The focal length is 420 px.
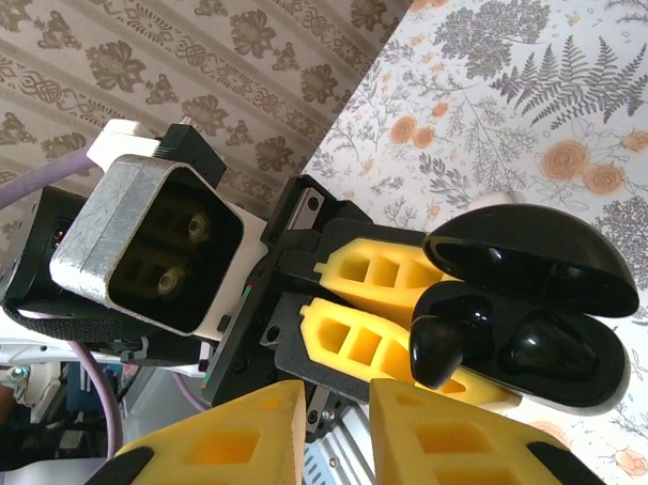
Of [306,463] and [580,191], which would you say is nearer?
[580,191]

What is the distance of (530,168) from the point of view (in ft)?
1.337

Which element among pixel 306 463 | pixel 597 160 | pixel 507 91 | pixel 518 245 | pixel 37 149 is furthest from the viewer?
pixel 37 149

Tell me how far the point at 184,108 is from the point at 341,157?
24.7 centimetres

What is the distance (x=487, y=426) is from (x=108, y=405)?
0.226m

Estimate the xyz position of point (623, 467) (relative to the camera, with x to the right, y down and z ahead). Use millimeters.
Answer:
(214, 161, 292)

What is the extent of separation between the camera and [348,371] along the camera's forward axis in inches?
4.86

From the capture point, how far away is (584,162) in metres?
0.373

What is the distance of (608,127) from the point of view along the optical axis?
0.366 metres

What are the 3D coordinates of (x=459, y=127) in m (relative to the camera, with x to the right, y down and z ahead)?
(0.159, -0.135, 0.486)

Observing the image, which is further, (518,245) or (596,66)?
(596,66)

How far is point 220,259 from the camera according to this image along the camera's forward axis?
134 mm

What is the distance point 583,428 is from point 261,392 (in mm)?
334

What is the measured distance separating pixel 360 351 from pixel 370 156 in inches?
19.01

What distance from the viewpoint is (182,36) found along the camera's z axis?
1.885 feet

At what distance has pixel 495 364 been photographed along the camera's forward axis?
3.87 inches

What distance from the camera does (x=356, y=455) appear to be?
17.90 inches

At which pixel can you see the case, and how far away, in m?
(543,394), 0.090 m
